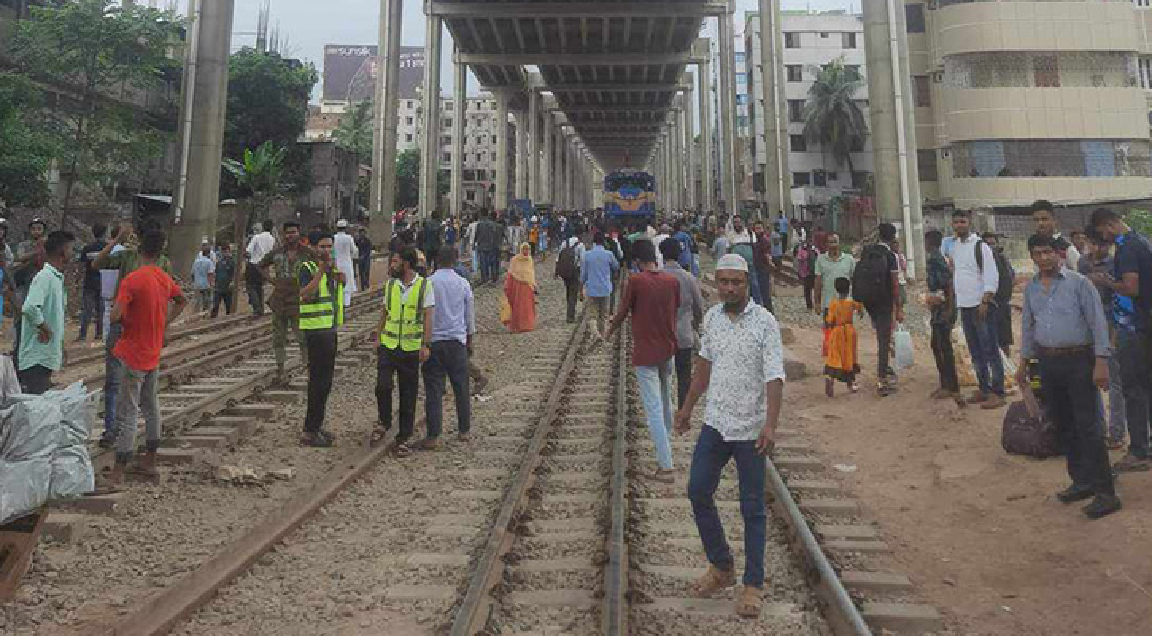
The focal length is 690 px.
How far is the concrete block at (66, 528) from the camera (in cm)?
437.5
